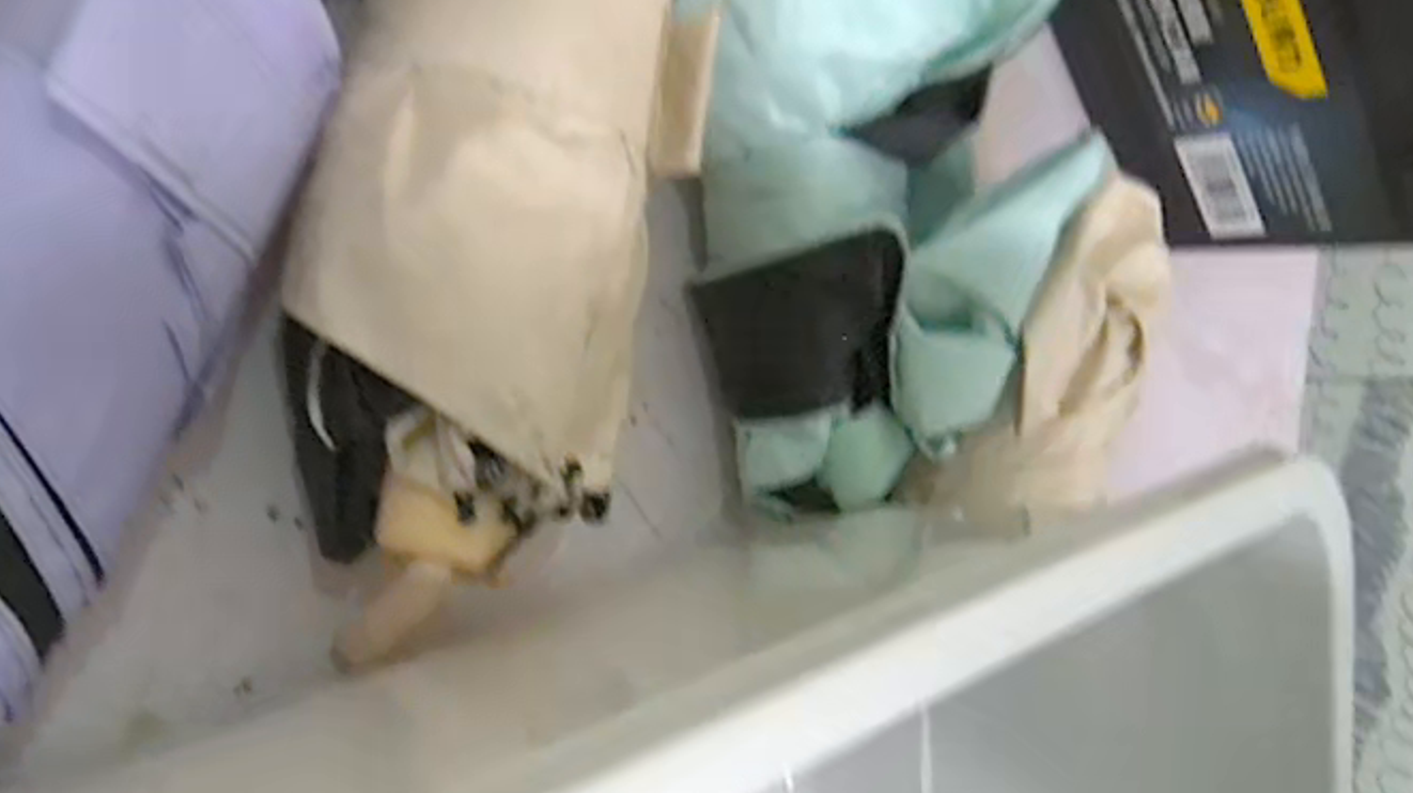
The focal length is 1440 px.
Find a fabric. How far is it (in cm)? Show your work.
Pixel: (473, 221)
Edge pixels: (351, 63), (661, 115)
Size in pixels = sqrt((661 - 351)**2 + (115 - 63)**2) = 314 px
Physical size ~ 6.0 cm
Depth = focal length * physical size / size in pixels = 1440 * 6.0 / 314 = 27.5 cm
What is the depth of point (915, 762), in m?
0.397
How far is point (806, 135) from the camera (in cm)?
34.2
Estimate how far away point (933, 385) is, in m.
0.370
